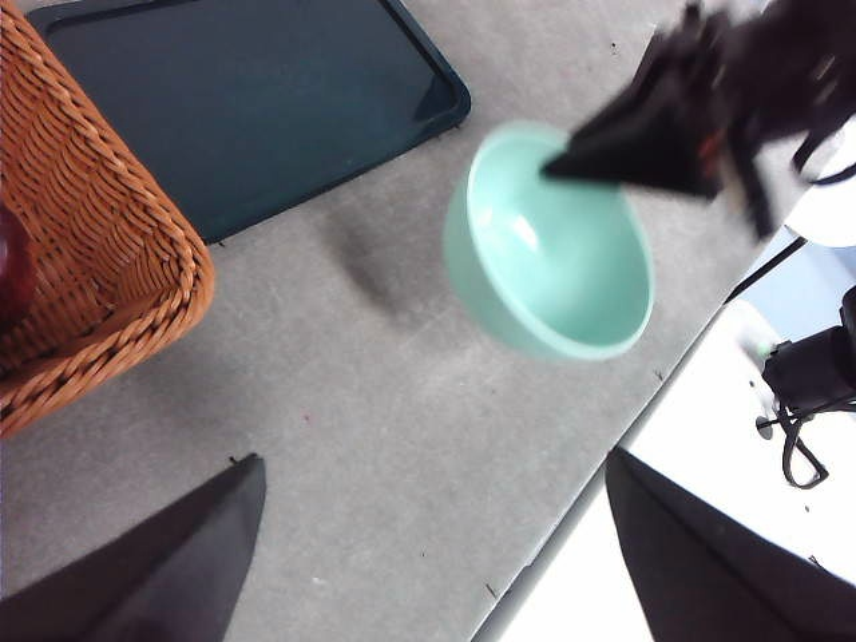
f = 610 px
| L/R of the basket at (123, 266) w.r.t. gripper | Left. |
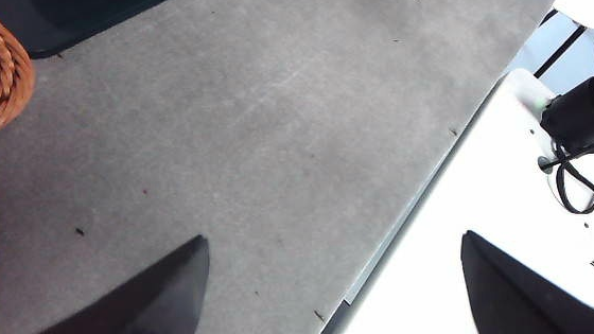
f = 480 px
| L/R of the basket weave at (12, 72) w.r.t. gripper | Left. |
